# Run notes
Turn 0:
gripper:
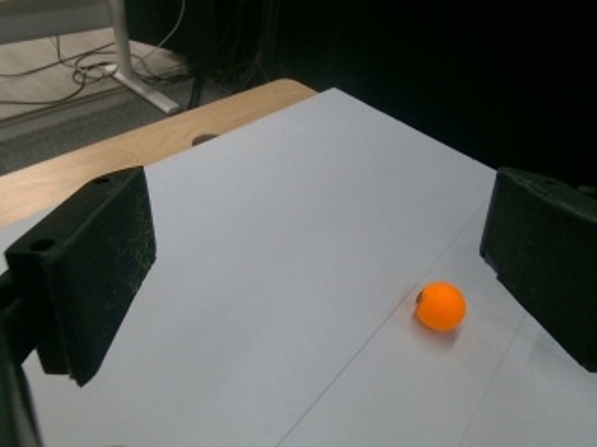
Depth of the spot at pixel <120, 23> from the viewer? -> Approx. 178.2 centimetres
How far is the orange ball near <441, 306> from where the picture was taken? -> Approx. 32.7 centimetres
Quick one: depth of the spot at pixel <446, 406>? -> Approx. 30.0 centimetres
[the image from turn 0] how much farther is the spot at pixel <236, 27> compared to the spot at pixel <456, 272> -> Approx. 132.6 centimetres
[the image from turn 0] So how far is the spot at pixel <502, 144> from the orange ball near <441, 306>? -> Approx. 99.3 centimetres
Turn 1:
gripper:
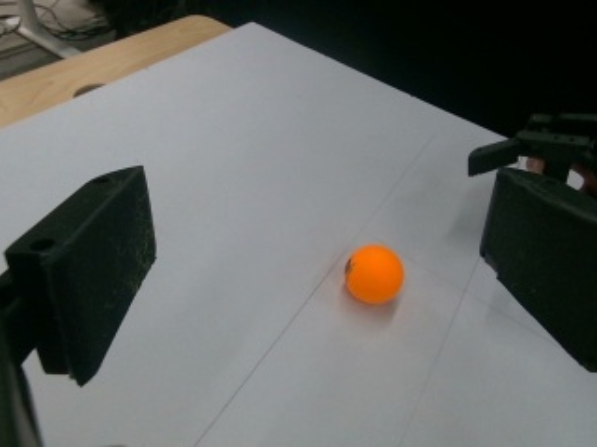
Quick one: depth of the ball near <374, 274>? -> Approx. 26.4 centimetres
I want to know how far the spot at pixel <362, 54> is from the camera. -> Approx. 116.4 centimetres
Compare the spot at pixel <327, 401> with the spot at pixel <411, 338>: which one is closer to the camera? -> The spot at pixel <327, 401>
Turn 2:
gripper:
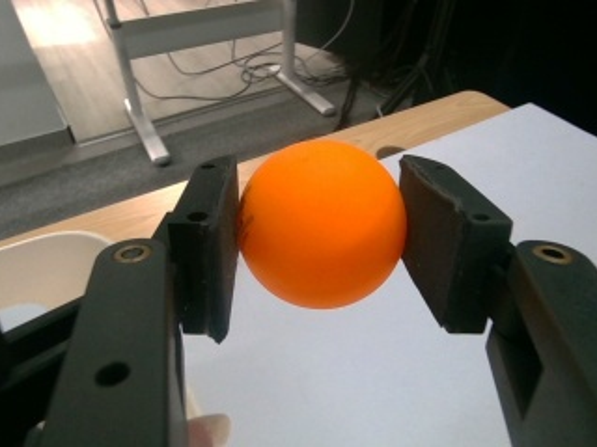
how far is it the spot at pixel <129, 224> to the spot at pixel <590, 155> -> Approx. 57.1 centimetres
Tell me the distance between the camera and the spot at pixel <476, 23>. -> Approx. 144.4 centimetres
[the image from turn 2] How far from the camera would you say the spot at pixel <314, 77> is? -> Approx. 218.6 centimetres
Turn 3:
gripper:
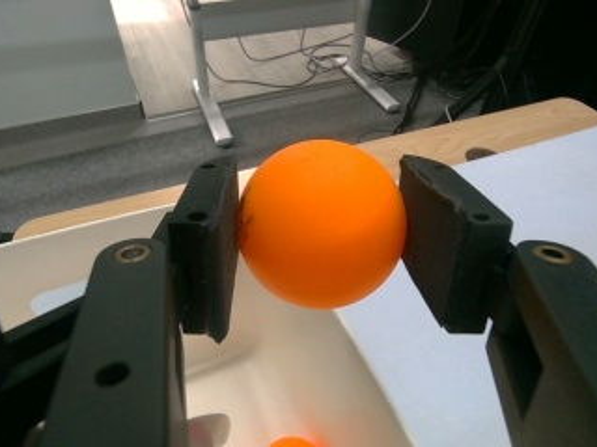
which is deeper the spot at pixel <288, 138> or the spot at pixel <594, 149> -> The spot at pixel <288, 138>
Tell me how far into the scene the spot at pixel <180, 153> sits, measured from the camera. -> Approx. 159.6 centimetres
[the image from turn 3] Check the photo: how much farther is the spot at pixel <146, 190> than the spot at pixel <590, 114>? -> Approx. 81.8 centimetres
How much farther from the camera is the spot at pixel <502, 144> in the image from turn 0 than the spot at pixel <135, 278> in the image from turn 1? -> 106.5 centimetres
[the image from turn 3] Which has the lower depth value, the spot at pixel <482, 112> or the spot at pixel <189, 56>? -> The spot at pixel <482, 112>
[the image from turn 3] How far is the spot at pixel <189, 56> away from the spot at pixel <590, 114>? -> Approx. 203.4 centimetres
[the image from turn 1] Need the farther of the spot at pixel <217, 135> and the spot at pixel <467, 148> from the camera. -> The spot at pixel <467, 148>
